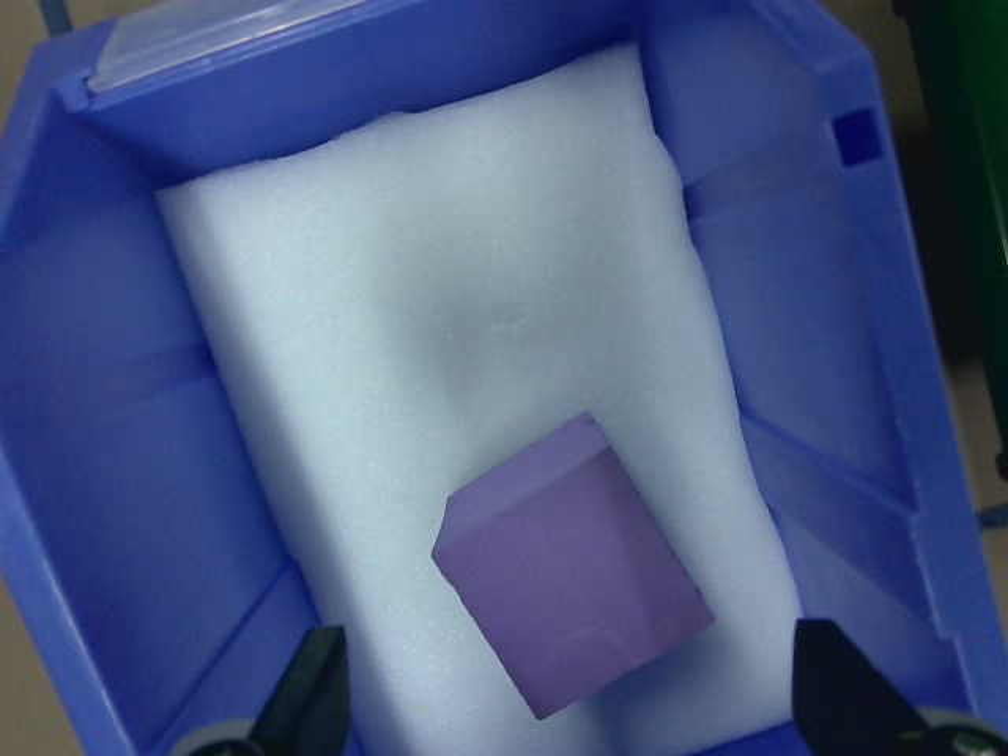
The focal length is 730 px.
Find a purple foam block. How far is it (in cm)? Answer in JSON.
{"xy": [558, 559], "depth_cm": 20.5}
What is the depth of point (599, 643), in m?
0.208
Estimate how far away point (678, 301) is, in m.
0.252
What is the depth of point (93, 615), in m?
0.165
